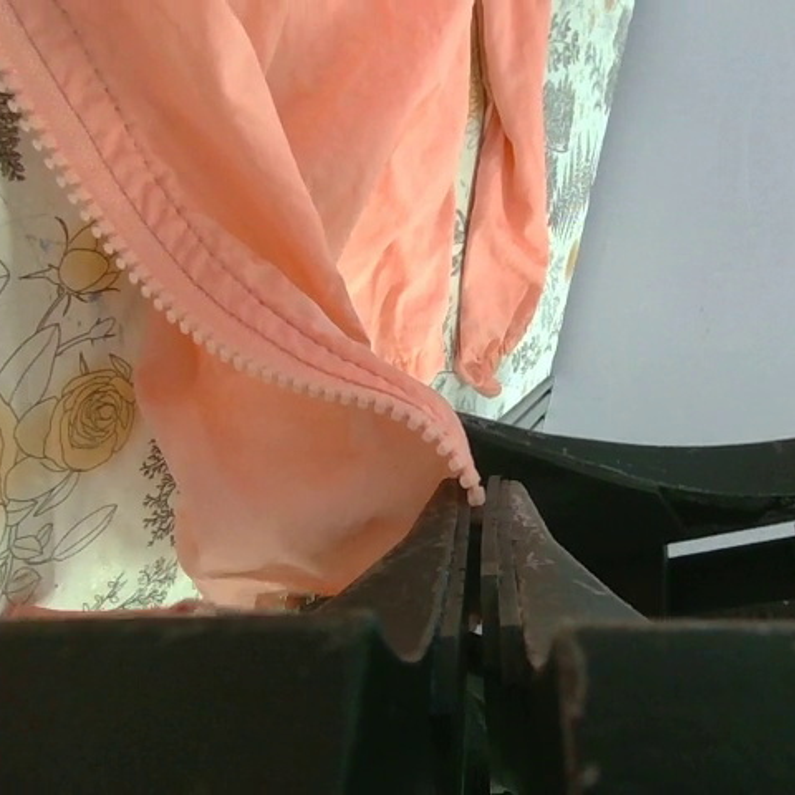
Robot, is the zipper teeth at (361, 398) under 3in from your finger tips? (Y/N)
Y
